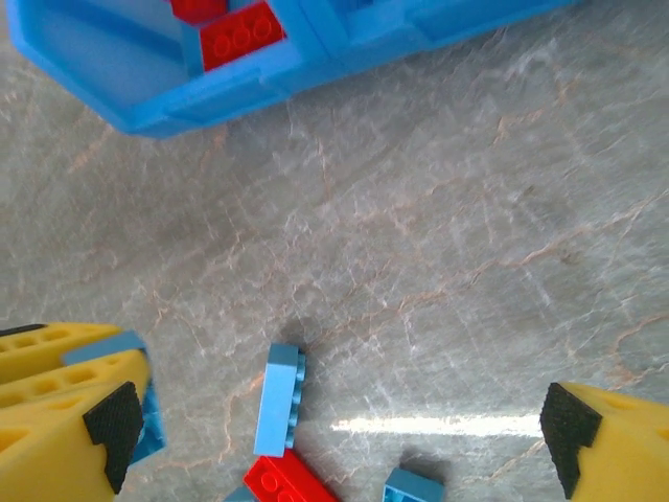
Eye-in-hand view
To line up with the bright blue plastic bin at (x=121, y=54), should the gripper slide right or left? left
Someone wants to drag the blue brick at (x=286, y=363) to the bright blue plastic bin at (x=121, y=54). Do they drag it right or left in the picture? left
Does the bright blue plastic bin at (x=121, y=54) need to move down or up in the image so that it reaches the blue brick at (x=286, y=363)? down
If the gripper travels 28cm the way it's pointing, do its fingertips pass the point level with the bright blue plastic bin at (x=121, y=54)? yes
